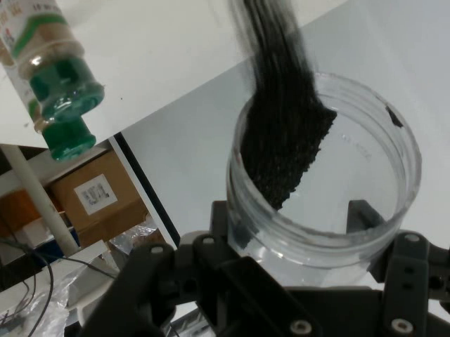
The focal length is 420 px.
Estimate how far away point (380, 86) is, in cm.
105.4
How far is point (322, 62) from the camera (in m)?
1.068
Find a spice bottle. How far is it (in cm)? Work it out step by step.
Position in the image: (39, 41)
Edges: (18, 70), (76, 40)
Apparent size = √((76 − 18)² + (70 − 40)²) = 65 px
Physical size ≈ 3.5 cm
Distance = focal length × physical size / apparent size = 420 × 3.5 / 65 = 22.6 cm
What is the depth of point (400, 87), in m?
1.049
